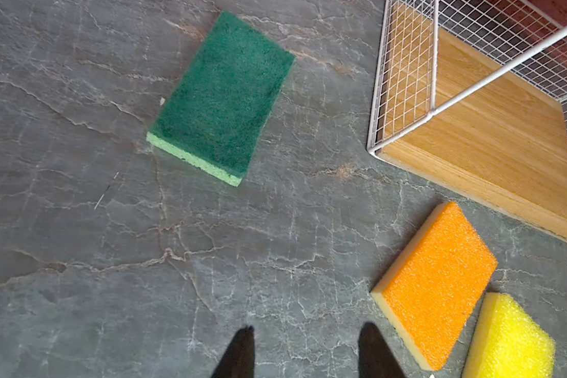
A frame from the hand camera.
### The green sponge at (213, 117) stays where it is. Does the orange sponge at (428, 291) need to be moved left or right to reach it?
left

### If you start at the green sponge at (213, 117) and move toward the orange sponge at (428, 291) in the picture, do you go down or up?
down

